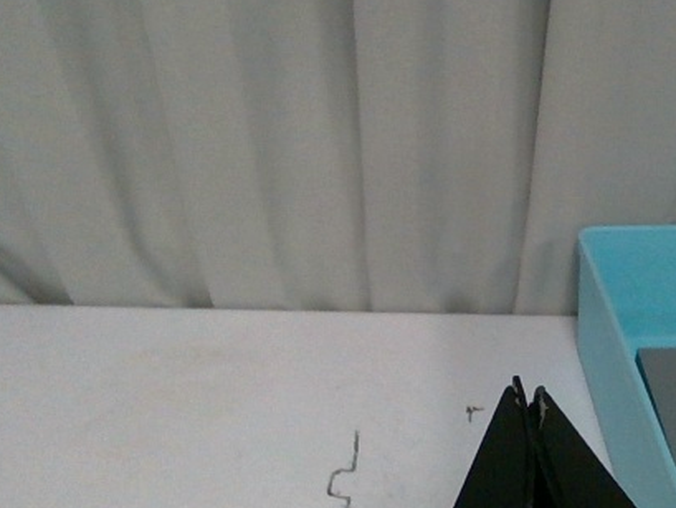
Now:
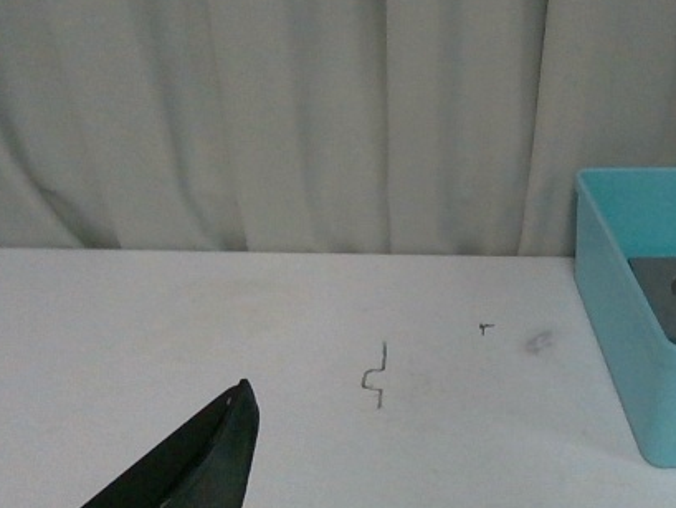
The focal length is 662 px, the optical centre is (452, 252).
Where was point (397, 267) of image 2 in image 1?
[376, 329]
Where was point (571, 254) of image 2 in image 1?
[573, 314]
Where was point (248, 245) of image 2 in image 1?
[213, 301]
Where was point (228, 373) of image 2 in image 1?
[175, 472]
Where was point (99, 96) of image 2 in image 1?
[29, 148]
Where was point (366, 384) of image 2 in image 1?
[332, 490]
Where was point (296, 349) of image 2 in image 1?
[255, 440]
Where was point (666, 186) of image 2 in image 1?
out of view
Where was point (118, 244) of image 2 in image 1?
[68, 299]
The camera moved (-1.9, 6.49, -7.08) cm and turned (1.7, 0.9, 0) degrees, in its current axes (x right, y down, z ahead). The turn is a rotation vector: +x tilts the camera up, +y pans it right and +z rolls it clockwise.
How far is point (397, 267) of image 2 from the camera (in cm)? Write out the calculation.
In image 1: (376, 329)
Lens distortion: small
Without the rotation = (376, 329) rotated by (-1.7, -0.9, 0) degrees = (365, 349)
Disparity in y = 349 - 267 = 82 px
Pixels from centre = 349 - 252 = 97 px
Depth = (focal length × move down - pixels from centre × move ahead) / disparity = (662 × 6.49 - 97 × (-7.08)) / 82 = (4296.38 - (-686.76)) / 82 = 4983.14 / 82 = 60.8 cm
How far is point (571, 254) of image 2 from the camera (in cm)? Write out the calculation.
In image 1: (573, 314)
Lens distortion: small
Without the rotation = (573, 314) rotated by (-1.7, -0.9, 0) degrees = (563, 334)
Disparity in y = 334 - 254 = 80 px
Pixels from centre = 334 - 252 = 82 px
Depth = (focal length × move down - pixels from centre × move ahead) / disparity = (662 × 6.49 - 82 × (-7.08)) / 80 = (4296.38 - (-580.56)) / 80 = 4876.94 / 80 = 61.0 cm
